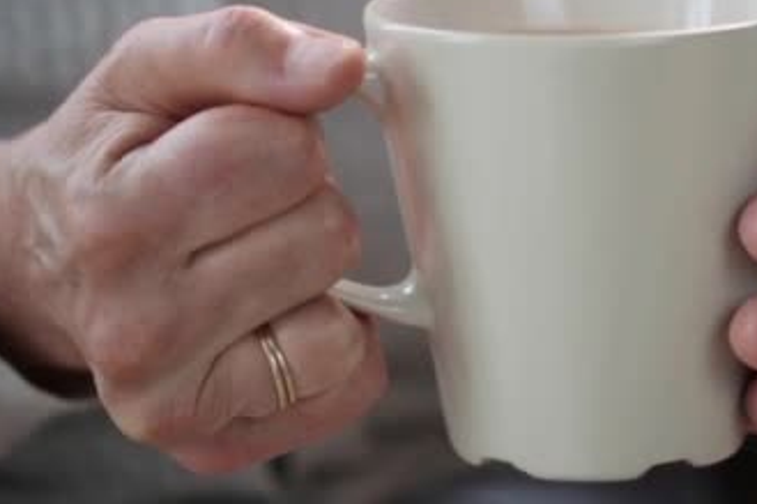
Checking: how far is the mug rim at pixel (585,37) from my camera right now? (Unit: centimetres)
43.7 cm

